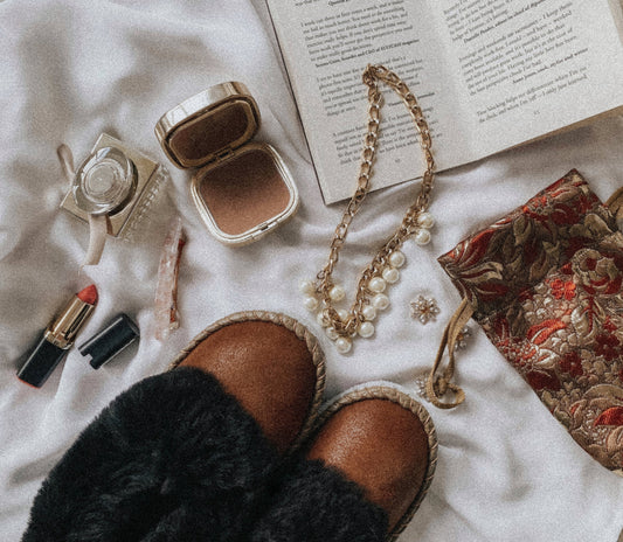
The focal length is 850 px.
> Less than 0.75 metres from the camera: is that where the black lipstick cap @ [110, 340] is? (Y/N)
Y
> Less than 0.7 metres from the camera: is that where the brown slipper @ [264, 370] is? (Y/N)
Y
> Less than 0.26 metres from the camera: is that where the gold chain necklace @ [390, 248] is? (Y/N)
N
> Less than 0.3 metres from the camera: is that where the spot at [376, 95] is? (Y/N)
N
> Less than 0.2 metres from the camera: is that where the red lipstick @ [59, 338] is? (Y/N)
N
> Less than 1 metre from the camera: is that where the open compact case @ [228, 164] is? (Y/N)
Y
